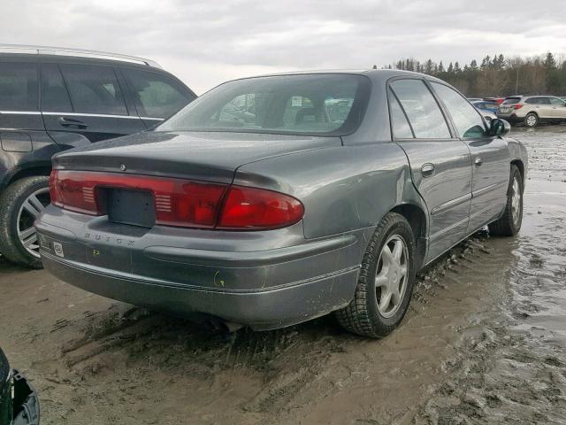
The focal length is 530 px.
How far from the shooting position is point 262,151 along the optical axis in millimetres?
2441

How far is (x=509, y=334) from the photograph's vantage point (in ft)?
10.0

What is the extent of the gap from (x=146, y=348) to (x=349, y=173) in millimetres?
1449

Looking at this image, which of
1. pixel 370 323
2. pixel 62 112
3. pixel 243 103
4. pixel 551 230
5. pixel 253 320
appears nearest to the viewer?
pixel 253 320

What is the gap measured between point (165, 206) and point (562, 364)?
2117 mm

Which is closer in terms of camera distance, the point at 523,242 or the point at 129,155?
the point at 129,155

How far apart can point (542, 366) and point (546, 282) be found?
4.57ft

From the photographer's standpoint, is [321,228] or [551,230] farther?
[551,230]

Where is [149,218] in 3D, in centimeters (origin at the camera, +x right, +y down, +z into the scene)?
(-60, 3, 241)

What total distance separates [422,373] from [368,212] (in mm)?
836

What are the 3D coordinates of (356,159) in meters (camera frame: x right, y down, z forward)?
(0.37, -0.26, 2.67)

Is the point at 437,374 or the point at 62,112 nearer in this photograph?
the point at 437,374

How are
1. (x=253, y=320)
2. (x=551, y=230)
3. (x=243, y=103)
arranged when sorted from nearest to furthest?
(x=253, y=320) → (x=243, y=103) → (x=551, y=230)

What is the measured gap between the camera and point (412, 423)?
2.23 meters

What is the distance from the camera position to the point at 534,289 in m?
3.77

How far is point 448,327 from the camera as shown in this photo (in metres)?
3.17

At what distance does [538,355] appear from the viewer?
2.80 m

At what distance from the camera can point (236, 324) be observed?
2334mm

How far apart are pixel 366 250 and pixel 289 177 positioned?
26.5 inches

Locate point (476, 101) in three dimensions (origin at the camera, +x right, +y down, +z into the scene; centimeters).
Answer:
(943, -542, 2605)

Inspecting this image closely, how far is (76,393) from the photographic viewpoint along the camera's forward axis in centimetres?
248

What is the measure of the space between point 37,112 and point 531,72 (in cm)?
8300

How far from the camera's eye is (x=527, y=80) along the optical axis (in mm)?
76062
